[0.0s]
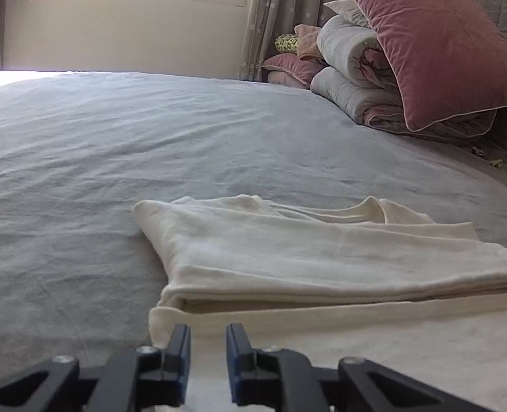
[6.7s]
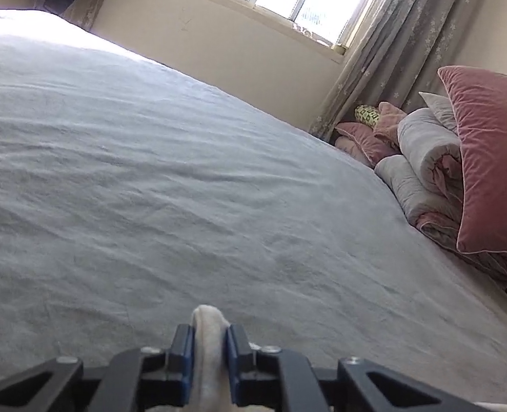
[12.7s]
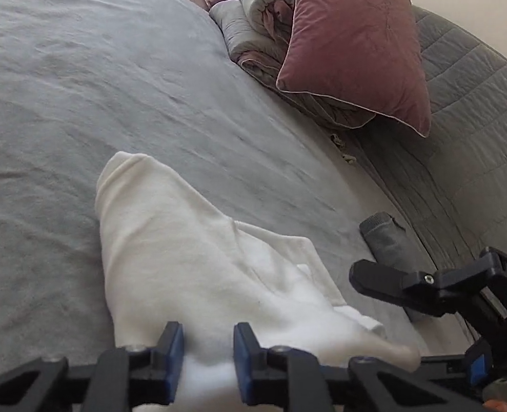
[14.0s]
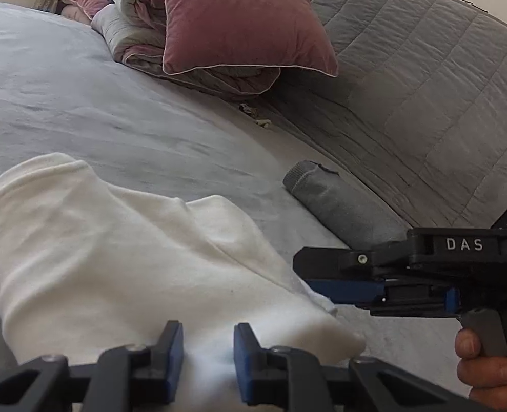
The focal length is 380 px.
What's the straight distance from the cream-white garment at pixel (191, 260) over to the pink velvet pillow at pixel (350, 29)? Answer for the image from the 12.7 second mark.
About 82.9 cm
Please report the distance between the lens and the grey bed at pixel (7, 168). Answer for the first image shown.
About 36.4 cm
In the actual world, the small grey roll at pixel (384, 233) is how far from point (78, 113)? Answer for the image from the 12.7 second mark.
About 49.7 cm
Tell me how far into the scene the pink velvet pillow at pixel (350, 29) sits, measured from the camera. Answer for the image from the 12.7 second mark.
About 82.0 cm
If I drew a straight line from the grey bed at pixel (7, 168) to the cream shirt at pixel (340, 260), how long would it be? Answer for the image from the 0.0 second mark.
About 36.0 cm
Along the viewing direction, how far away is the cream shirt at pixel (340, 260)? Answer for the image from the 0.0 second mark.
About 28.5 cm
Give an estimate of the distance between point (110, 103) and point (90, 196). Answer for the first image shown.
About 49.7 cm
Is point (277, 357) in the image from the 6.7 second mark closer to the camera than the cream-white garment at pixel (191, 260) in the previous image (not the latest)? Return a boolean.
True
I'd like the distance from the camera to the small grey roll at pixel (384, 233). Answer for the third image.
About 60.8 cm
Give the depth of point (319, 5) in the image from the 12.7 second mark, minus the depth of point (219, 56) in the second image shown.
-145.3 cm
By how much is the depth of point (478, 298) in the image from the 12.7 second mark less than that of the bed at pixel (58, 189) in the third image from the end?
10.7 cm
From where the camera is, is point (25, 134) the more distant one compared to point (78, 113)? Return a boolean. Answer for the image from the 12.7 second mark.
False
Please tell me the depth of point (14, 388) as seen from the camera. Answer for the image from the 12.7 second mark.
About 6.8 cm
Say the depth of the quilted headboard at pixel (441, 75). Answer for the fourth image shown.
About 87.1 cm
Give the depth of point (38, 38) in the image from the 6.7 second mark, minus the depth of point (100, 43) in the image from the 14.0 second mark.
-15.6 cm
